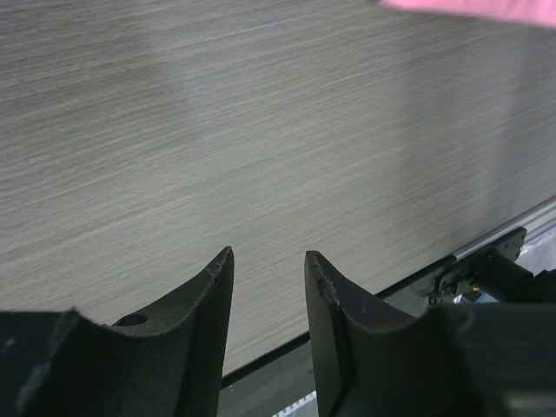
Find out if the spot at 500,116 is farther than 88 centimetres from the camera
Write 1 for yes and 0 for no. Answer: 0
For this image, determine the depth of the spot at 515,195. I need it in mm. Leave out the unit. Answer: 509
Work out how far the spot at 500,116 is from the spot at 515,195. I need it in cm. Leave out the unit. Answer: 16.2
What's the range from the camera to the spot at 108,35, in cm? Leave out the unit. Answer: 19.7
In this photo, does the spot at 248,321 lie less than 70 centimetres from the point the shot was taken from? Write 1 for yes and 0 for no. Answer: 1
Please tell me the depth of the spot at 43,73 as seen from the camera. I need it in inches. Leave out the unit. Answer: 7.5
